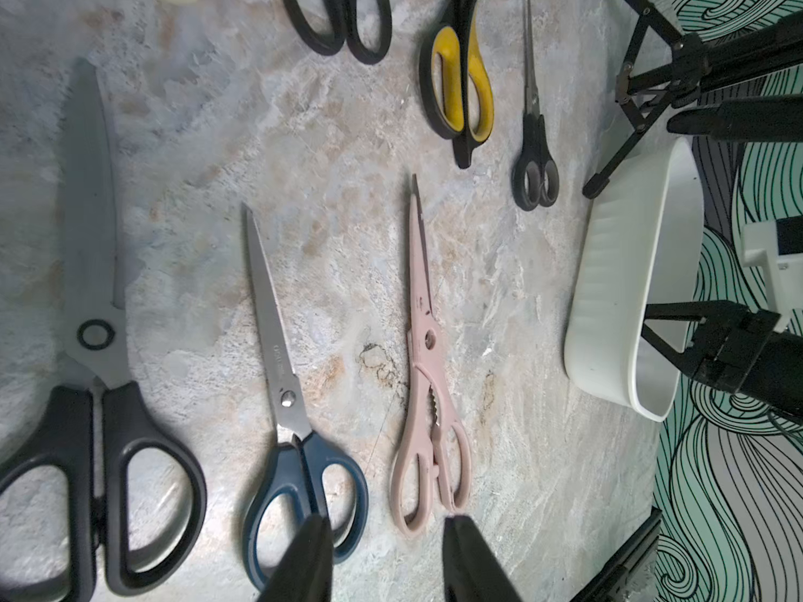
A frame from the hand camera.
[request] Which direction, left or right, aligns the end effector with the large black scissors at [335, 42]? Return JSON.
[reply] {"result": "left"}
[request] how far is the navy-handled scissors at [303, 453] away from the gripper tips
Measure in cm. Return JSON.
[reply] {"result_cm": 8.9}
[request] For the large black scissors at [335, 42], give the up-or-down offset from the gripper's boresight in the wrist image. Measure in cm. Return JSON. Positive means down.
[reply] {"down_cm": -12.3}
